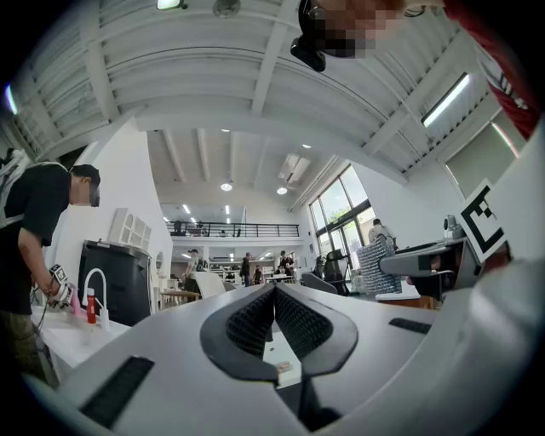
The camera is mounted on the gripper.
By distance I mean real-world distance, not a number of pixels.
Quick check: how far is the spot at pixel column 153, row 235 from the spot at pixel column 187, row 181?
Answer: Estimated: 2841 millimetres.
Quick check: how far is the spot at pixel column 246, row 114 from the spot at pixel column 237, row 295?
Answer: Estimated: 1655 millimetres.
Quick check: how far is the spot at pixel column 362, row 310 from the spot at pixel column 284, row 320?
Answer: Estimated: 59 millimetres.
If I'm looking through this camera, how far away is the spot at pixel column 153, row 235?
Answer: I'd estimate 2605 millimetres.
